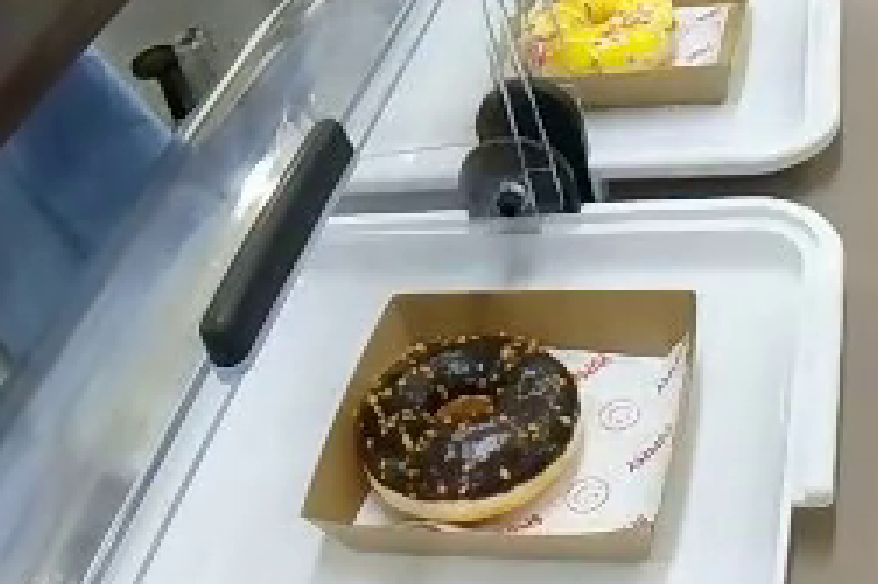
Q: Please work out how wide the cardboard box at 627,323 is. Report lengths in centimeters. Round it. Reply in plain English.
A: Best guess: 14 cm.
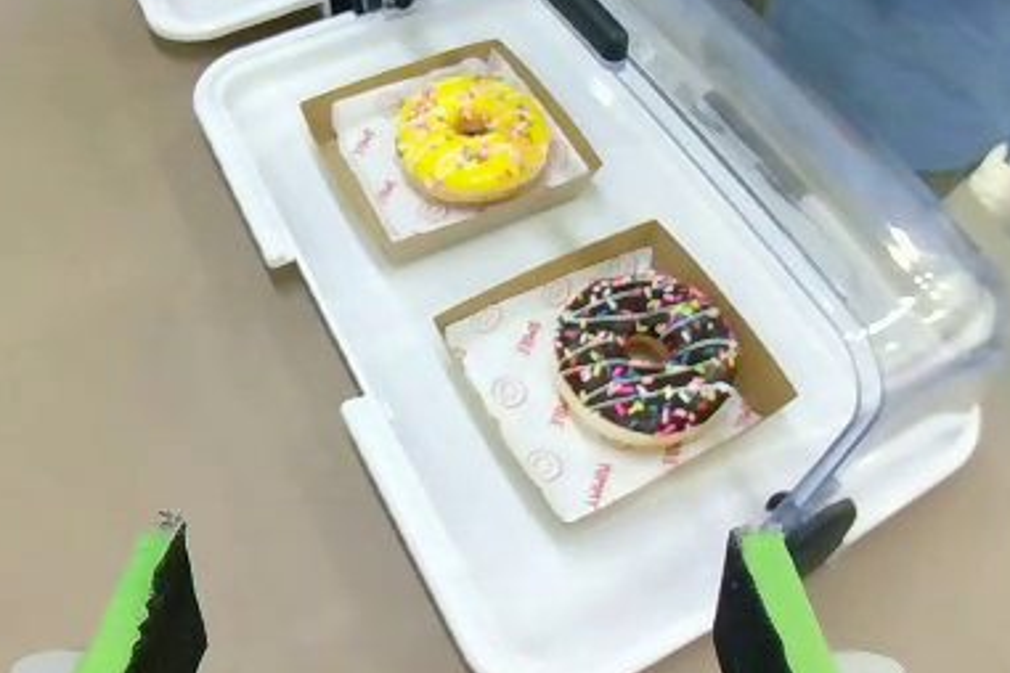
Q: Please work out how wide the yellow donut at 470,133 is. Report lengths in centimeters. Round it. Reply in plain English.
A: Best guess: 9 cm.
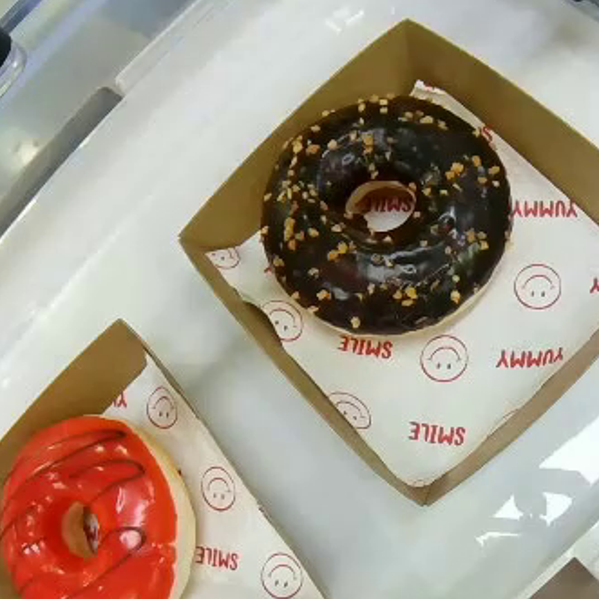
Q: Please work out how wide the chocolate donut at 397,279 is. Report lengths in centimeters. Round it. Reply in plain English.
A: Best guess: 9 cm.
